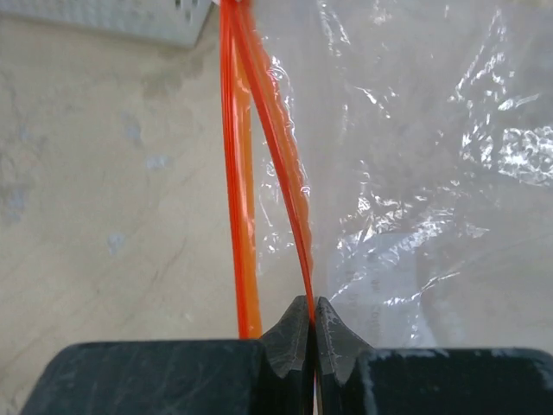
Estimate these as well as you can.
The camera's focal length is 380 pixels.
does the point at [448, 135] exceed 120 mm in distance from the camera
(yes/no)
yes
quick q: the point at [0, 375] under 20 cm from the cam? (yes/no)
no
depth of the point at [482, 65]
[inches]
~9.7 in
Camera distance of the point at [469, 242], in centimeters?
~22.5 cm
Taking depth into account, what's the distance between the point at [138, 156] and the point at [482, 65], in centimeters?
~26.9 cm
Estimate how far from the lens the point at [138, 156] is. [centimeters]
~31.7 cm
